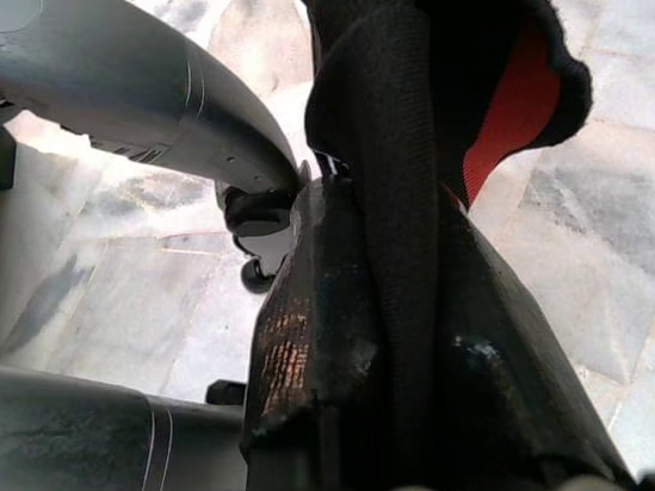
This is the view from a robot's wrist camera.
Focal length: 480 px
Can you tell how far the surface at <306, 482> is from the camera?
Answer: 6.6 centimetres.
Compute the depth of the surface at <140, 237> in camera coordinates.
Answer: 94.3 centimetres.
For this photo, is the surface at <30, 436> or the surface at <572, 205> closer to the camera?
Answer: The surface at <30, 436>.
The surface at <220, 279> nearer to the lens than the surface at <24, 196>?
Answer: Yep.
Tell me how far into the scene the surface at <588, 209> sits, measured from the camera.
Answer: 79.9 centimetres.
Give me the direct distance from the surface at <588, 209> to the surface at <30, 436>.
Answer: 82.7 centimetres.
